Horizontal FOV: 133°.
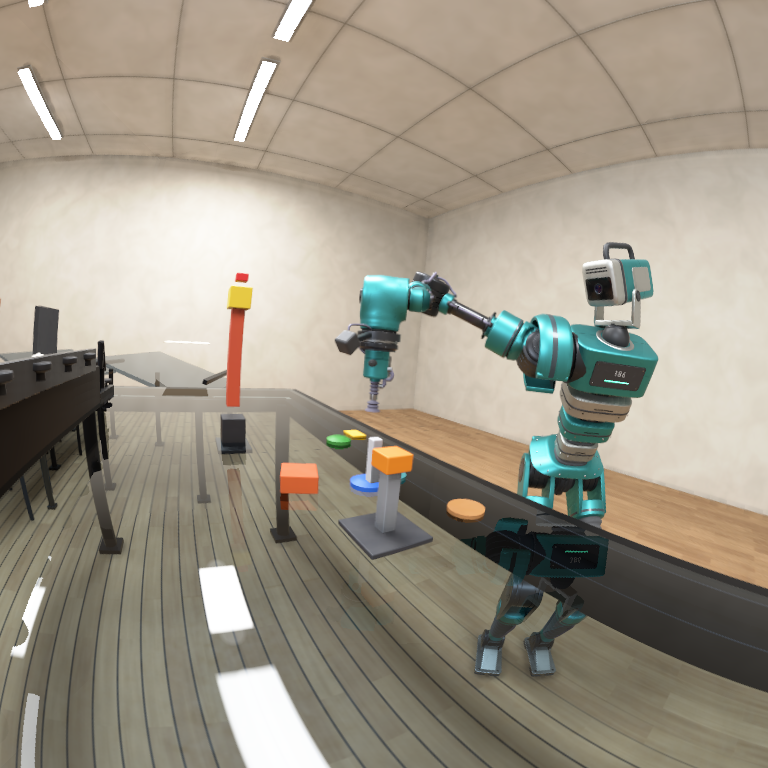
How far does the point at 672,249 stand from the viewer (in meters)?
2.285

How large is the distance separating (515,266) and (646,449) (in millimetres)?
2882

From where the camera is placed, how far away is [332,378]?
5.113 m

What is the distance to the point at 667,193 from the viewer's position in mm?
2191

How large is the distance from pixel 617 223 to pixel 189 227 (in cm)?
537.4

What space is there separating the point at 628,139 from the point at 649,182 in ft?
1.799

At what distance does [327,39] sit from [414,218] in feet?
13.212

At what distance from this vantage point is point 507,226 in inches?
164.51

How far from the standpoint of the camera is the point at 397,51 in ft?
5.768

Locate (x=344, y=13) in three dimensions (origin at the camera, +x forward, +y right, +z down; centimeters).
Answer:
(132.3, -29.4, -276.1)

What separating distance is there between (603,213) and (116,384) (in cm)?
646.1

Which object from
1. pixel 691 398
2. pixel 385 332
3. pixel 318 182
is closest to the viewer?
pixel 385 332

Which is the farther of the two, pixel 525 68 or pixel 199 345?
pixel 199 345

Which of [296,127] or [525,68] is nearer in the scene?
[525,68]

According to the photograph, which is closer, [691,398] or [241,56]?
[241,56]

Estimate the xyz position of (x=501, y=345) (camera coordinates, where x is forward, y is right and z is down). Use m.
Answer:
(0.704, 0.262, -0.086)

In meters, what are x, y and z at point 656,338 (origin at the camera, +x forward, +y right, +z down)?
(2.552, 2.780, -0.464)

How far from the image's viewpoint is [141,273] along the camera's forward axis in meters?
3.374

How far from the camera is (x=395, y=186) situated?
4.486 metres

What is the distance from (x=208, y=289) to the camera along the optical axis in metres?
3.923

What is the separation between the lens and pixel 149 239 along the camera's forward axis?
3.343 m

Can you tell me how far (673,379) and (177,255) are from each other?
19.696 ft

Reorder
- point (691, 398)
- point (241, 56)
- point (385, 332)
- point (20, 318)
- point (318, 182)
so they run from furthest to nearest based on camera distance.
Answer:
point (318, 182)
point (20, 318)
point (691, 398)
point (241, 56)
point (385, 332)
